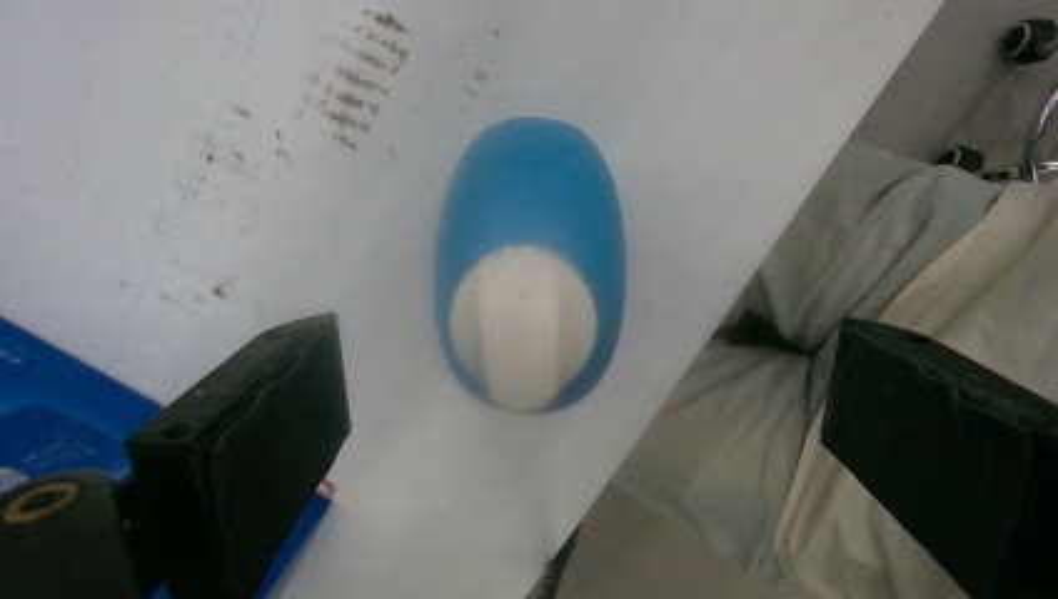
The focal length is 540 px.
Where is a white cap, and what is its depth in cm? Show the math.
Position in the image: (522, 323)
Opposite edges: (470, 272), (575, 376)
Span in pixels = √((575 - 470)² + (376 - 272)²) = 148 px
Actual span ≈ 3.2 cm
Distance from the camera = focal length × actual span / span in pixels = 540 × 3.2 / 148 = 11.7 cm
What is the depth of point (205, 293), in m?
0.32
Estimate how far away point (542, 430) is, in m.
0.33
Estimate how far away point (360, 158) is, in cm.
29.8
